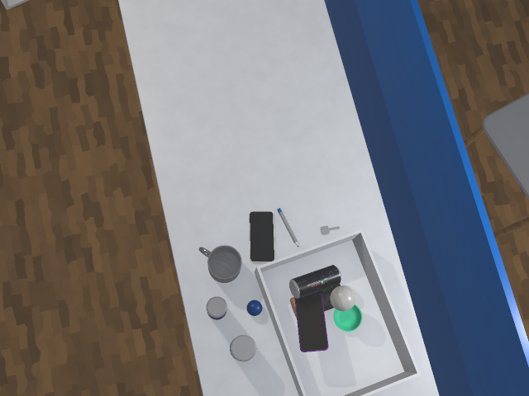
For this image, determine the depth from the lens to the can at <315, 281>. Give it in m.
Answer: 1.67 meters
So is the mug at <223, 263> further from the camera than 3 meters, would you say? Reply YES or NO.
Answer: NO
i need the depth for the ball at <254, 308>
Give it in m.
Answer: 1.72 meters
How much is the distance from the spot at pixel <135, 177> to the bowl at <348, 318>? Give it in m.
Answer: 1.27 meters
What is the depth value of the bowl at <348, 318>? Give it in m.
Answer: 1.76 meters
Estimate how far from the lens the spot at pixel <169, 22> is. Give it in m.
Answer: 1.94 meters
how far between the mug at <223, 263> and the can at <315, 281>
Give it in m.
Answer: 0.27 meters
